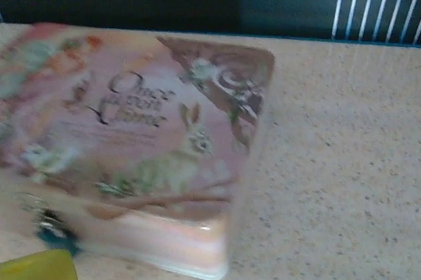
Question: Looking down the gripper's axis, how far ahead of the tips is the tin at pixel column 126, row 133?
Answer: 0.153 metres.

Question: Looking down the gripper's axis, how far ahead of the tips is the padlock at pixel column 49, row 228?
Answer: 0.115 metres.

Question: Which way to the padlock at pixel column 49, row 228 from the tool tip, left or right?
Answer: Left.

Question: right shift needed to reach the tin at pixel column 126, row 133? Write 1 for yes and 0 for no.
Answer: 0

